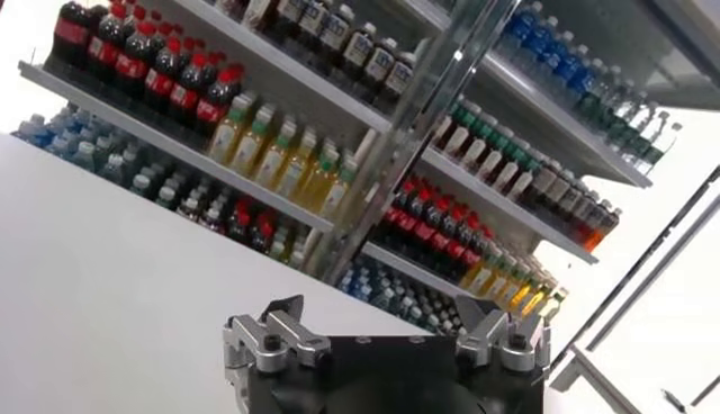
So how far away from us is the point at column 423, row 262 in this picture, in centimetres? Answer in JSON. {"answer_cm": 129}
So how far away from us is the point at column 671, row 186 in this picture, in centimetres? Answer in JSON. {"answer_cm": 180}
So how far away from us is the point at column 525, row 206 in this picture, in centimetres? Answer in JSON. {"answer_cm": 133}
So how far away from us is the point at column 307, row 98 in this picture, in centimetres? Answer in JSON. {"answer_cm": 133}
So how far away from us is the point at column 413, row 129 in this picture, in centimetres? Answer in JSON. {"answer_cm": 101}
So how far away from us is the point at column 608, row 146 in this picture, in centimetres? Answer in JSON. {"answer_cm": 132}
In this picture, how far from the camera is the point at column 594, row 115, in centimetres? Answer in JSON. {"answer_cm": 129}
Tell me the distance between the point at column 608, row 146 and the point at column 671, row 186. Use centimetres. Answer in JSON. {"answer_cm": 80}
